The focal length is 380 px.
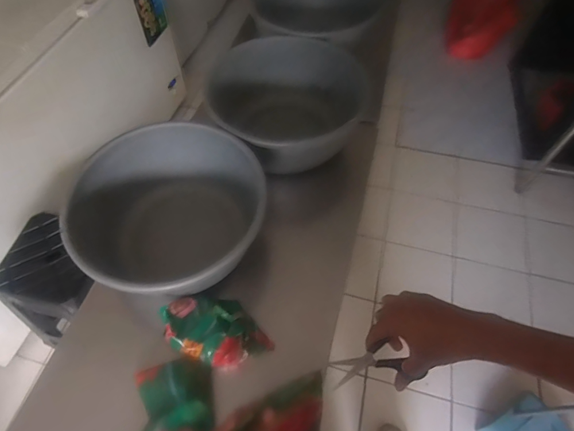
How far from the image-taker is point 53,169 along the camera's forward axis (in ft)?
4.312

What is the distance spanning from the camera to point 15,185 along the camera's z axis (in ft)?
3.907

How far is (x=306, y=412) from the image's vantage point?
20.76 inches

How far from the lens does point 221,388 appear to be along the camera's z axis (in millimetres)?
690

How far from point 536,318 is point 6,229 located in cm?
210.2

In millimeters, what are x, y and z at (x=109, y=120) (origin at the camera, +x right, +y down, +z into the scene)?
(-746, -397, 1541)

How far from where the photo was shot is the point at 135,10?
1.612m

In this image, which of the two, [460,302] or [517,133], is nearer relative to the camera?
[460,302]

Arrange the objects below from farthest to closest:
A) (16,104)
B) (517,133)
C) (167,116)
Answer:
(517,133) → (167,116) → (16,104)

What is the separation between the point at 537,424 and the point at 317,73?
1398 millimetres

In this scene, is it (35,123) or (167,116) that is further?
(167,116)

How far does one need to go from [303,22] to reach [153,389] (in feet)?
3.867

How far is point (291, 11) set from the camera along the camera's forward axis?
126.5 cm

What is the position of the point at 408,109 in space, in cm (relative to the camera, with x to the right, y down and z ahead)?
(63.5, -55.9, 207.7)

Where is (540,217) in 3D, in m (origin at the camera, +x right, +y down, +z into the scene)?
(1.160, 0.009, 1.868)

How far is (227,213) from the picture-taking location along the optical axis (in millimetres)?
835

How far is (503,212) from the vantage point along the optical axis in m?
1.873

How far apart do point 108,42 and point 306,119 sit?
985 millimetres

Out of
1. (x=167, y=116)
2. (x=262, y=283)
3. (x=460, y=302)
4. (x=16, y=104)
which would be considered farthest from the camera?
(x=167, y=116)

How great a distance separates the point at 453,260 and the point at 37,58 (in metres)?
1.812

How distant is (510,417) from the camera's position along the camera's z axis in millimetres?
1405

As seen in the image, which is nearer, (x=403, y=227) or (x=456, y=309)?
(x=456, y=309)

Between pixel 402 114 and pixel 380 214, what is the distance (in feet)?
1.984
